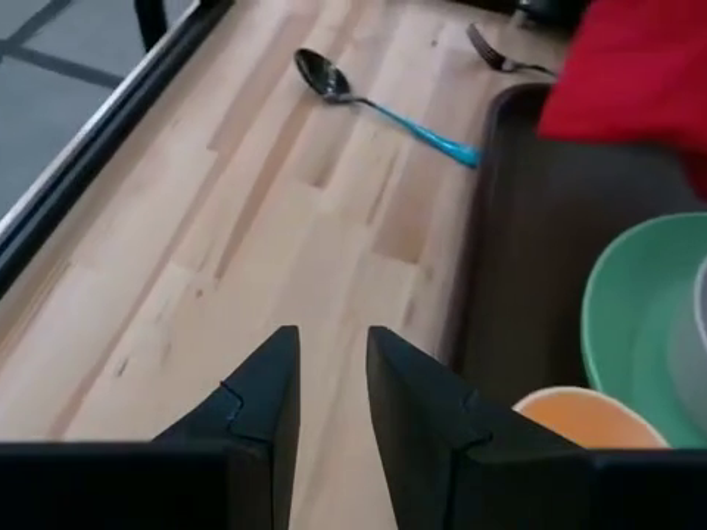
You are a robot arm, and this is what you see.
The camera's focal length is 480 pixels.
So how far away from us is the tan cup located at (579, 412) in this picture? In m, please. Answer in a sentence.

It's 0.232 m away.

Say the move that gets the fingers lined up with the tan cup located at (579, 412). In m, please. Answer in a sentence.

Slide 0.128 m to the right and 0.090 m down.

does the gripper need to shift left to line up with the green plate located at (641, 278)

no

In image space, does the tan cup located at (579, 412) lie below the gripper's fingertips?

Yes.

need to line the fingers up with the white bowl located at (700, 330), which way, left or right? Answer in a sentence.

Pretty sure it's right.

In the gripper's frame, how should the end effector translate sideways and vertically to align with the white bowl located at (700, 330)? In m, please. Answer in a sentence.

In the gripper frame, pointing the fingers straight at the white bowl located at (700, 330) calls for a shift of 0.217 m to the right and 0.068 m down.

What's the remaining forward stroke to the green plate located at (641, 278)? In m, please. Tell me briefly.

Roughly 0.228 m.

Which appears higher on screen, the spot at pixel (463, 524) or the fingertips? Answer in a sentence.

In the image, the fingertips appear higher than the spot at pixel (463, 524).

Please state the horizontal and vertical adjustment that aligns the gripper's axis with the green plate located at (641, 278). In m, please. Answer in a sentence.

To center the green plate located at (641, 278) on the tool axis, the gripper moves 0.242 m to the right and 0.069 m down.

